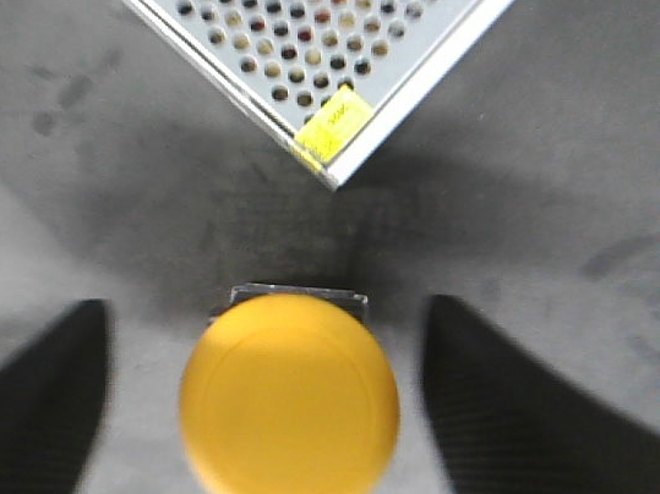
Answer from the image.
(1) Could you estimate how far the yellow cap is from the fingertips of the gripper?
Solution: Roughly 2 cm.
